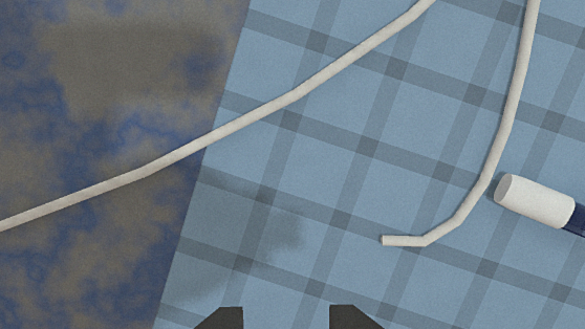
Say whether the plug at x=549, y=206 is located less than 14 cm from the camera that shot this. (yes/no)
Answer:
No
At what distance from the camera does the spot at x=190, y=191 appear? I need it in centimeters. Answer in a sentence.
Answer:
From the lens, the spot at x=190, y=191 is about 21.6 cm away.
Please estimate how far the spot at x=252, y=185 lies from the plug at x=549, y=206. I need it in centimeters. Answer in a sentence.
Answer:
The spot at x=252, y=185 and the plug at x=549, y=206 are 11.8 cm apart.
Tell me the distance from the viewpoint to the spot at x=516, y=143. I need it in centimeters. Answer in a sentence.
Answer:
The spot at x=516, y=143 appears at a camera distance of 20.7 cm.
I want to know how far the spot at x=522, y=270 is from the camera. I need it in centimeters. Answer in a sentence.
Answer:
Along the camera's viewing axis, the spot at x=522, y=270 is 21.7 cm out.
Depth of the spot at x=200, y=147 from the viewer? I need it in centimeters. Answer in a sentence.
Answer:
Looking through the camera, the spot at x=200, y=147 is about 20.8 cm away.
